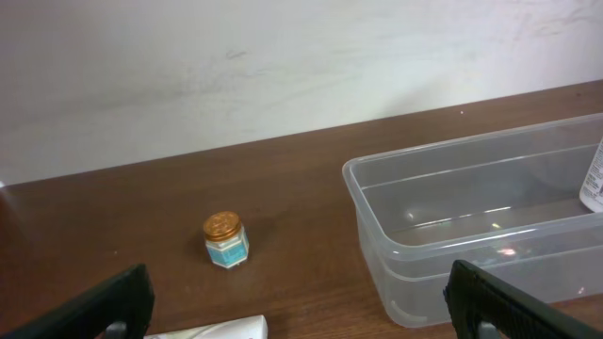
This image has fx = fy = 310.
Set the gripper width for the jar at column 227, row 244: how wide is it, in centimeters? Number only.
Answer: 4.1
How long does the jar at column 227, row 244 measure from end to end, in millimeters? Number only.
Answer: 58
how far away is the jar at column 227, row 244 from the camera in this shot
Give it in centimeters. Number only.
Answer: 31.5
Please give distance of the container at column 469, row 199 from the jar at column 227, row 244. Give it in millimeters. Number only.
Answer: 268
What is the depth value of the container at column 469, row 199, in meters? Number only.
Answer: 0.338
